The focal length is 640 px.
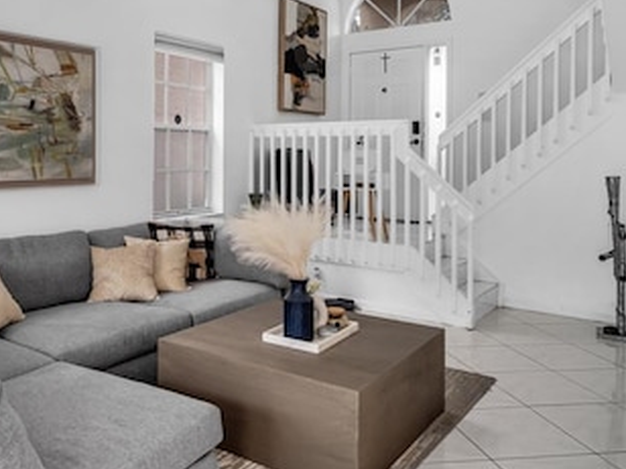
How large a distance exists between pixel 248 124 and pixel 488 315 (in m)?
2.51

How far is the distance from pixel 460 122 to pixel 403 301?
172 cm

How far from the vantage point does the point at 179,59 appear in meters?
4.96

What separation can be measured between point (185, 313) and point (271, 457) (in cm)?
108

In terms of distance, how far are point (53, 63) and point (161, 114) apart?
1217mm

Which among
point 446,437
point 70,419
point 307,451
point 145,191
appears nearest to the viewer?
point 70,419

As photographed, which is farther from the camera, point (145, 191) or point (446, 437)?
point (145, 191)

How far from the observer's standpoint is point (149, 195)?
4.59 meters

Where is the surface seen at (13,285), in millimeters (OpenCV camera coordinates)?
(-1592, 272, 3245)

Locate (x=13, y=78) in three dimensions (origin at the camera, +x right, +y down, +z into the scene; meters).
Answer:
(-1.74, -0.91, 3.43)

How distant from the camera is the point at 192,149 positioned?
205 inches

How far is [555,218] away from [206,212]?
9.22 ft

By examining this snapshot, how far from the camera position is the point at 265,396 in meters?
2.63

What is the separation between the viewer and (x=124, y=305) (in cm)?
350

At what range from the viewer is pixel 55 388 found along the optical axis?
2283mm

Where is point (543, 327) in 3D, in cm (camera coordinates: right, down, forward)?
(163, 65, 503)

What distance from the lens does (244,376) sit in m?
2.66

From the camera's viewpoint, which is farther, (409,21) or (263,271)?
(409,21)

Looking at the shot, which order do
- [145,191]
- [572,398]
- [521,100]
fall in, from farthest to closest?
[521,100]
[145,191]
[572,398]

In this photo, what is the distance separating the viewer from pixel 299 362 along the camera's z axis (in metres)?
2.68

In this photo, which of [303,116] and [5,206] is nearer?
[5,206]

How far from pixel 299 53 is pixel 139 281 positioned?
3.38 metres

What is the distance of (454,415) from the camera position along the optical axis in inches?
130
